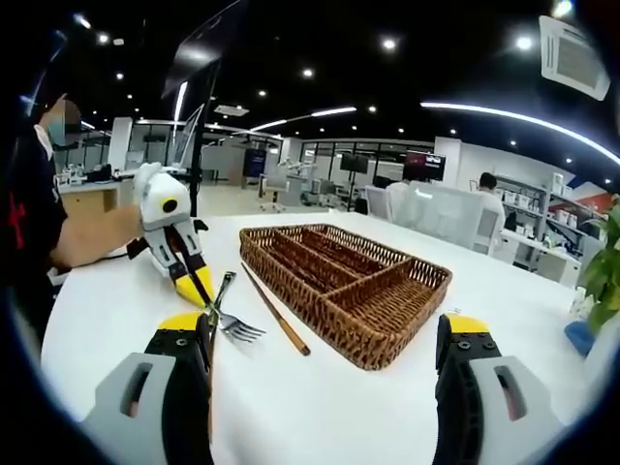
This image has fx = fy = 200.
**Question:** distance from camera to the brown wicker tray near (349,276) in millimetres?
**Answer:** ~292 mm

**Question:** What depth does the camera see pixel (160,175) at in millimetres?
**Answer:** ~207 mm

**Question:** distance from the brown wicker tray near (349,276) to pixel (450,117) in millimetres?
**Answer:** ~4944 mm

